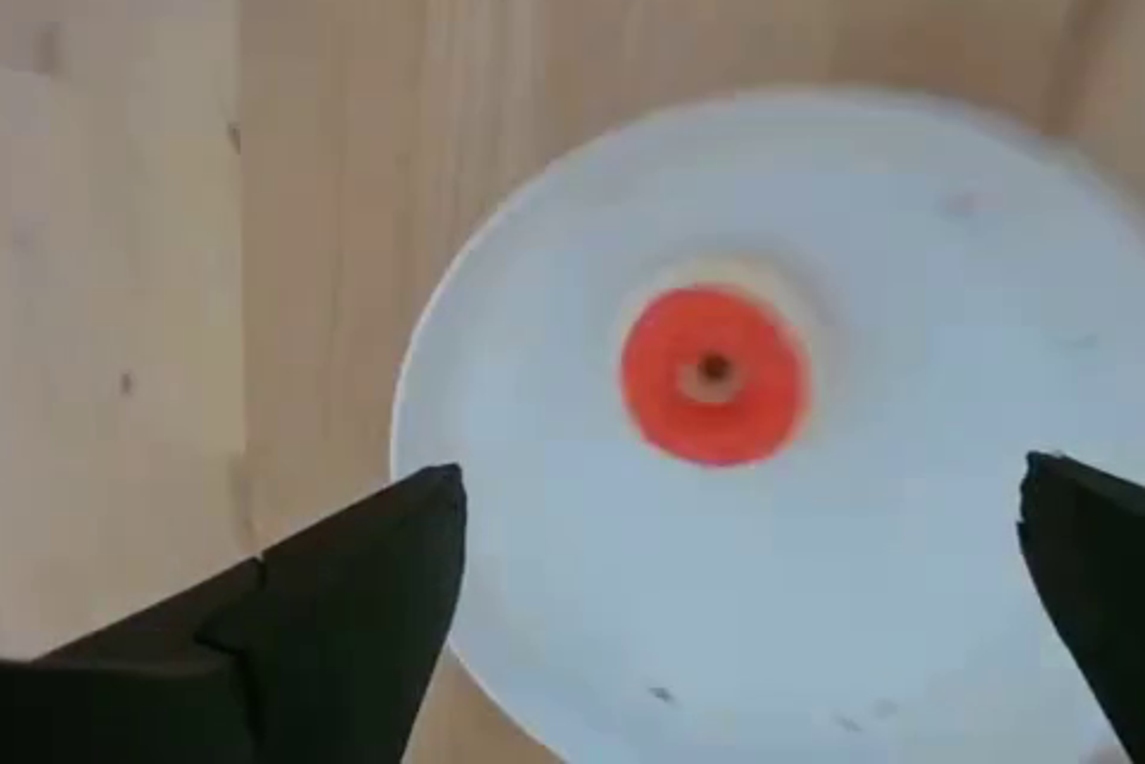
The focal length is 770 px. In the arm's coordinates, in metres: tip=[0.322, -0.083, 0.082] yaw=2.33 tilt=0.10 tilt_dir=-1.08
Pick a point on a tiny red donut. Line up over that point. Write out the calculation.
Tiny red donut: pixel (710, 374)
Going straight down, the gripper lands at: (740, 344)
Offset right in the picture ≈ -0.007 m
Offset up in the picture ≈ -0.007 m
Picture right, in the arm's axes = (cos(yaw), sin(yaw)) = (cos(2.33), sin(2.33)) = (-0.688, 0.725)
Picture up, in the arm's axes = (-sin(yaw), cos(yaw)) = (-0.725, -0.688)
Move = offset right × picture right + offset up × picture up = -0.007 × (-0.688, 0.725) + (-0.007) × (-0.725, -0.688) = (0.010, 0.000) m
New position = tip + move = (0.322, -0.083) + (0.010, 0.000) = (0.332, -0.083) m
Distance to move = √(0.010² + 0.000²) = 0.010 m
Lined up already (within 0.02 m)? 0.010 < 0.02, so yes
